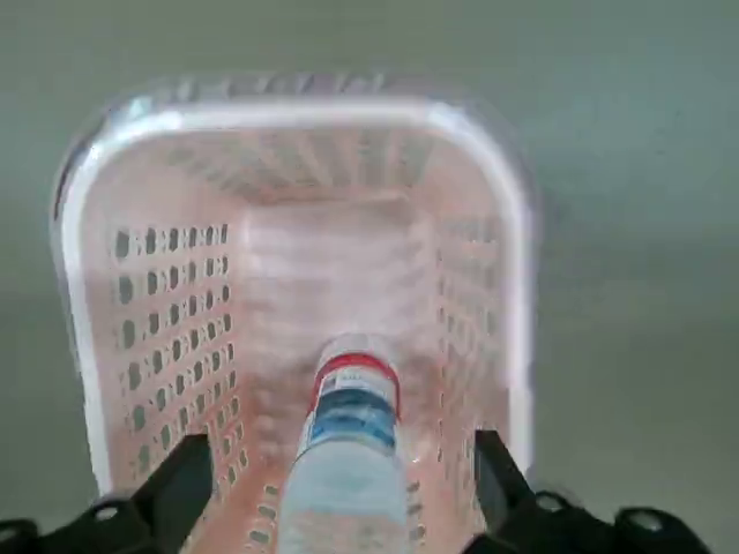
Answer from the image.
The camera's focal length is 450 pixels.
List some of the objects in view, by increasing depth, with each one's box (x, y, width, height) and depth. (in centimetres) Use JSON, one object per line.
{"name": "clear plastic bottle", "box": [277, 335, 131, 219], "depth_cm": 18.0}
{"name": "pink plastic basket", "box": [53, 75, 480, 479], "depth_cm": 29.7}

